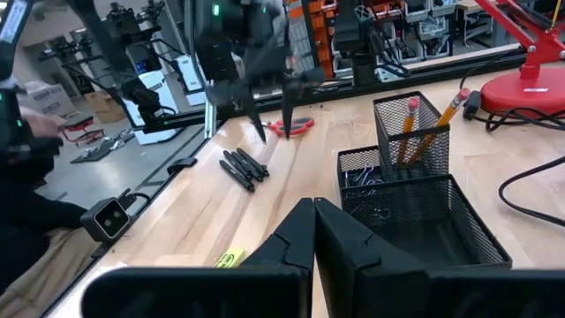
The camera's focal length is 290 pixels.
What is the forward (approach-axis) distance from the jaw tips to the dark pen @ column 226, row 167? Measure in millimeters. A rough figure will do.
369 millimeters

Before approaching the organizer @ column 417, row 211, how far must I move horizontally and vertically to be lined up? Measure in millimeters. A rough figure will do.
127 millimeters to the right / 97 millimeters down

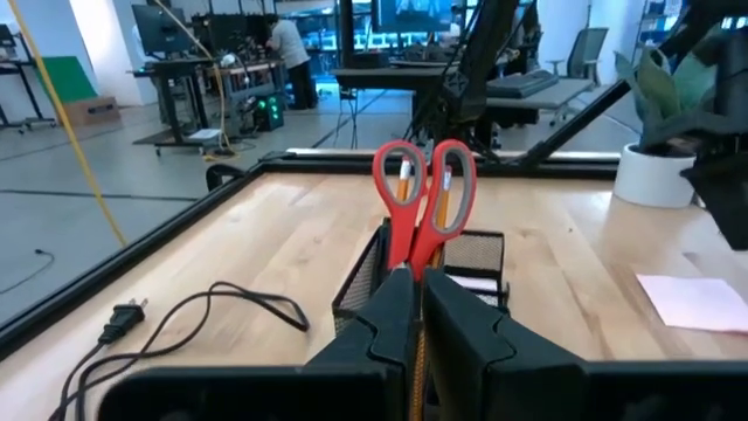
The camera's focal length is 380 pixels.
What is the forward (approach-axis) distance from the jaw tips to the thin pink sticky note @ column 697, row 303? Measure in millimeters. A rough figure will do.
207 millimeters

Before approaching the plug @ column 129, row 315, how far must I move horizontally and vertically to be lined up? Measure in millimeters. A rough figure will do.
242 millimeters to the left / 152 millimeters down

